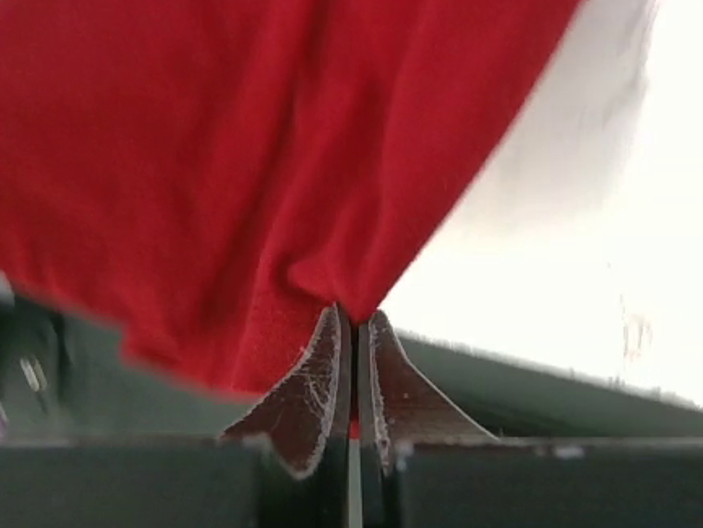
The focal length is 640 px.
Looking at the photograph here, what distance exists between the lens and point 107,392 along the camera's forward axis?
380 mm

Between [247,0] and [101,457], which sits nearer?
[101,457]

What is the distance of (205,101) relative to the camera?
27.0 centimetres

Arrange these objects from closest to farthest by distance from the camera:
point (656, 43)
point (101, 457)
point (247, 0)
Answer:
point (101, 457), point (656, 43), point (247, 0)

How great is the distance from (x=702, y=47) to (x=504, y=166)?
3.28 inches

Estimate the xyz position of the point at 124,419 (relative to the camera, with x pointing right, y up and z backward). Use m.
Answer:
(-0.133, -0.091, -0.377)

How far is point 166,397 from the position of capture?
0.360m

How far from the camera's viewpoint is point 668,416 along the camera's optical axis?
249 millimetres

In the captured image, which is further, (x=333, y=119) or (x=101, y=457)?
(x=333, y=119)

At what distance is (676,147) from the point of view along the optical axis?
0.231 meters

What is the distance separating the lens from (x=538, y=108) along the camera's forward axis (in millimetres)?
250

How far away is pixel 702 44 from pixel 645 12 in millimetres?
24

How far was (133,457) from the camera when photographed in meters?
0.034

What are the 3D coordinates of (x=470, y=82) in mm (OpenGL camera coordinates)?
(42, 65, -223)

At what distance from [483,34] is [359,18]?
0.054 metres

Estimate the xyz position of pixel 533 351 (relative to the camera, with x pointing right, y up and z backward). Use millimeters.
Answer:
(77, -37, -267)

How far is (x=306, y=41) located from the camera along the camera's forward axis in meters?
0.255

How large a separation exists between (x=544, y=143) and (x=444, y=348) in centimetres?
9.9

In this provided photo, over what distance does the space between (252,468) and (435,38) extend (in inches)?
8.63

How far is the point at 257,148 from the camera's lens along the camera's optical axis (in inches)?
10.50

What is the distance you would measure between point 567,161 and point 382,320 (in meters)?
0.148

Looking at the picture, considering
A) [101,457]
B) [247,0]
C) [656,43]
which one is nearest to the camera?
[101,457]

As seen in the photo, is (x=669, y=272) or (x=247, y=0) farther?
(x=247, y=0)
